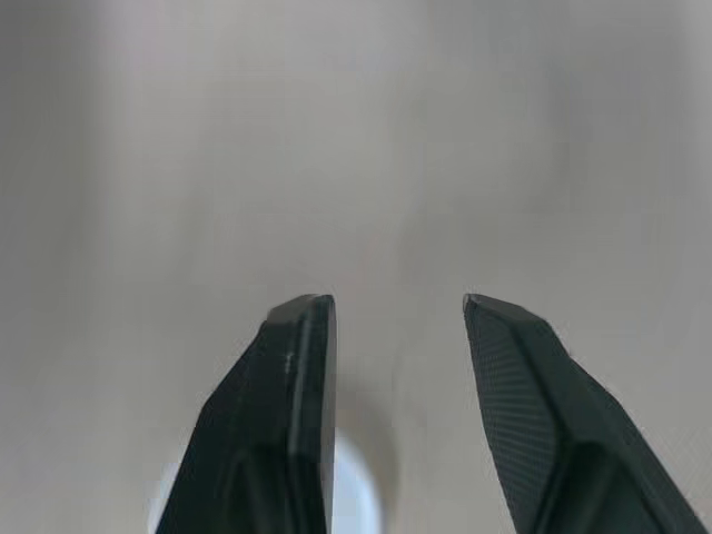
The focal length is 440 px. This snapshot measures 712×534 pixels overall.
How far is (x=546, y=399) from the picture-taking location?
61 millimetres

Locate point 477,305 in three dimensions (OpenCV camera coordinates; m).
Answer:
(0.025, 0.008, 0.090)

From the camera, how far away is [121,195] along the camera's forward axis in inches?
6.25

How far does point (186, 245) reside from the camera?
0.512 feet

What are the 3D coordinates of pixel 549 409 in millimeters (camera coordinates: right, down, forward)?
(27, 20, 60)

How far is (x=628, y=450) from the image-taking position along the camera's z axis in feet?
0.194

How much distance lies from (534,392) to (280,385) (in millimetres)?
37

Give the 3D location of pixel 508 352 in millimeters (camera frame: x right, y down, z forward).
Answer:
(25, 14, 72)

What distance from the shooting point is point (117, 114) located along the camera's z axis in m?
0.164

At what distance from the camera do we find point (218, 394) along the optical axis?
63mm

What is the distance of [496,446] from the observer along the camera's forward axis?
78mm

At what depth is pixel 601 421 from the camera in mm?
60

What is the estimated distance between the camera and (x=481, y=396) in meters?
0.086
